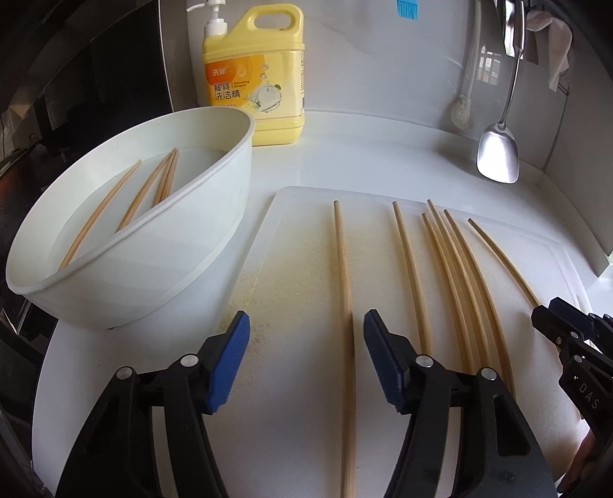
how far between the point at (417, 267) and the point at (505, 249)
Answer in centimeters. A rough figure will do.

11

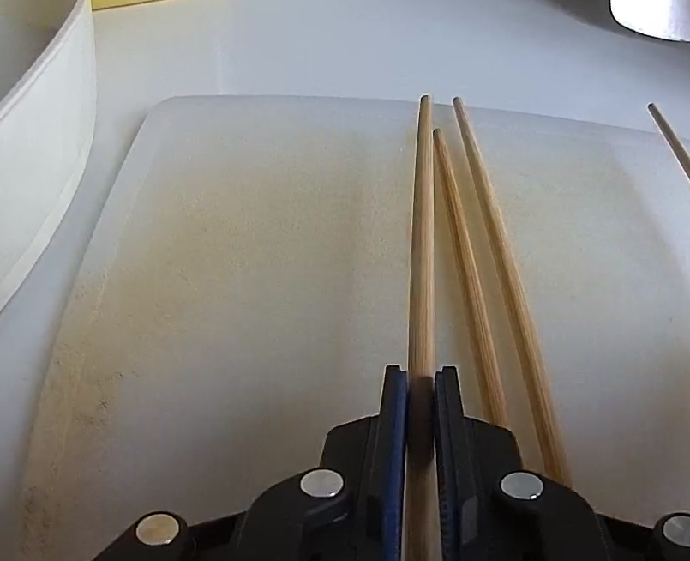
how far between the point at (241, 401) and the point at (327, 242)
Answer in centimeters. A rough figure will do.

7

